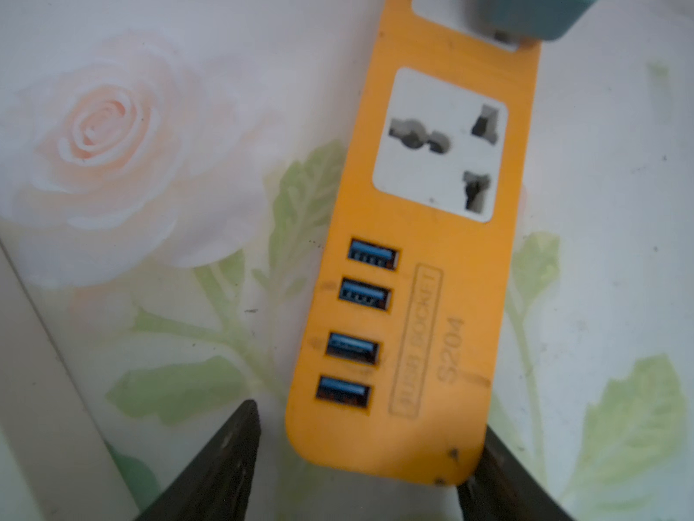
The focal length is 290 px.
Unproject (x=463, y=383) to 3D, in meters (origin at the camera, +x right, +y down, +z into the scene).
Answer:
(0.030, 0.029, 0.075)

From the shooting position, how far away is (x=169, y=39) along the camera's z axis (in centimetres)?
13.0

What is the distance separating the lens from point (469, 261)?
77 mm

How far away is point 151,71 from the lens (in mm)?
127

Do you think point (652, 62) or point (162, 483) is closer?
point (162, 483)

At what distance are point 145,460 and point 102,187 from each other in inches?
3.73

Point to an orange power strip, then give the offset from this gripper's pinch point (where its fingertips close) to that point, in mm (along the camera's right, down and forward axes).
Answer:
(423, 293), offset (17, -40, -20)

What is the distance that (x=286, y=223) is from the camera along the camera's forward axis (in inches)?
4.44

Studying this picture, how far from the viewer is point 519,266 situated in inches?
4.20

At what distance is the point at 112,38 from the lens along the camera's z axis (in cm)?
13.1

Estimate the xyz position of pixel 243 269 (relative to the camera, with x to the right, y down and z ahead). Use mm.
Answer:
(-38, 3, 110)

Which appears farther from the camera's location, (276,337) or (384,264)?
(276,337)

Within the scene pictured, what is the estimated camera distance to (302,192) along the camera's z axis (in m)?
0.115

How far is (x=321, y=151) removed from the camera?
0.118 metres

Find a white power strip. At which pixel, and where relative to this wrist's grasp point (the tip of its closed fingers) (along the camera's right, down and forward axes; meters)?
(17,360), offset (-0.101, -0.020, -0.006)

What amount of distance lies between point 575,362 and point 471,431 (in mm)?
56

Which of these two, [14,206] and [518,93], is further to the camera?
[14,206]

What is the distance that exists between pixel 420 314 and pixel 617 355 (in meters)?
0.082

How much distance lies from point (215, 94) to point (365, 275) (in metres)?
0.104
